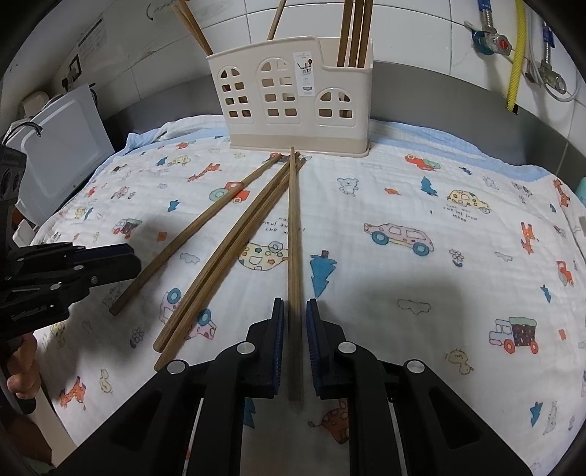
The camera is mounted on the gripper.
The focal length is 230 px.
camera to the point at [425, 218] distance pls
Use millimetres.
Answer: 166 millimetres or so.
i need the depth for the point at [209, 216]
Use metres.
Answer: It's roughly 0.194 metres from the lens.
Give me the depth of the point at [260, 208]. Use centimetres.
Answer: It's 18.7 centimetres away.
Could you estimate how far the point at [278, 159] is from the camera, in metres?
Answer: 0.248 metres.
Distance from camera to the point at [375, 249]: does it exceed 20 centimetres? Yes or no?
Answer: no
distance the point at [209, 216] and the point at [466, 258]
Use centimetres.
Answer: That's roughly 22.1 centimetres.
